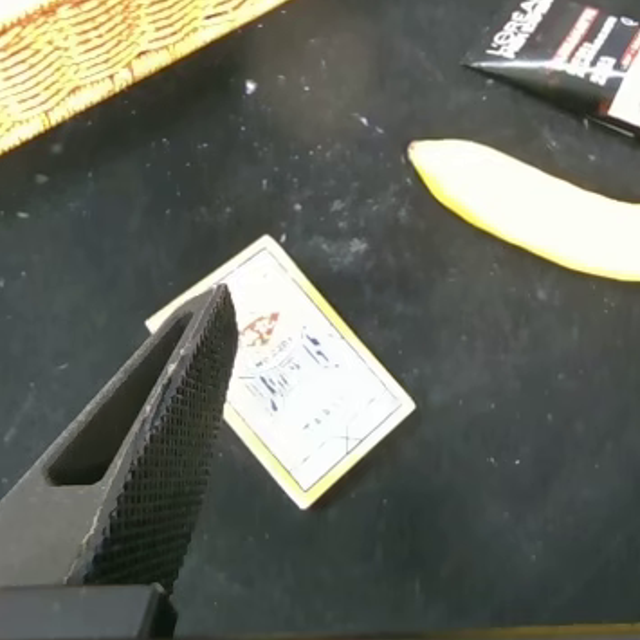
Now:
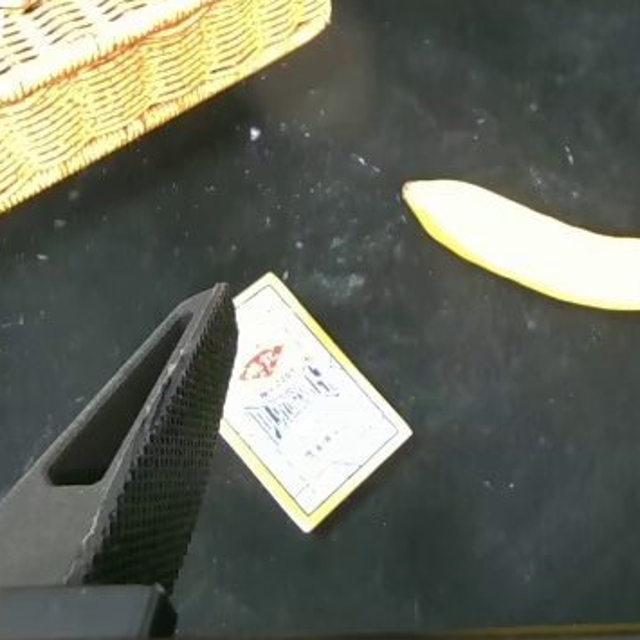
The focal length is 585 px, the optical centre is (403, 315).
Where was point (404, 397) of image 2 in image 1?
[407, 369]
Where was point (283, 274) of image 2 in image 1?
[281, 238]
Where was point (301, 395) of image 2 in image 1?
[299, 366]
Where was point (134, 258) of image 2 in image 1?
[121, 218]
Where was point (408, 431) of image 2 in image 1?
[411, 405]
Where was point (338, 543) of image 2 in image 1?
[335, 520]
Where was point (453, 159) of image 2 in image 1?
[461, 119]
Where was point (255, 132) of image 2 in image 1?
[251, 85]
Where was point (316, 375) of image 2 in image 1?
[315, 345]
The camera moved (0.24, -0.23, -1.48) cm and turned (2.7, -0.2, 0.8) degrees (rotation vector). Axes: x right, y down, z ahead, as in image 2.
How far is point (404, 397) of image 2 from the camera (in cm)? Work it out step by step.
Match in image 1: (407, 369)
Lens distortion: small
Without the rotation = (407, 369) rotated by (-2.7, 0.2, -0.8) degrees = (410, 397)
Disparity in x = 410 - 404 = 6 px, too small to triangulate
Depth ≈ 27.3 cm
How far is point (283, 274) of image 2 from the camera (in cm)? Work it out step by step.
Match in image 1: (281, 238)
Lens distortion: small
Without the rotation = (281, 238) rotated by (-2.7, 0.2, -0.8) degrees = (283, 268)
Disparity in y = 268 - 274 = -6 px, too small to triangulate
Depth ≈ 27.8 cm
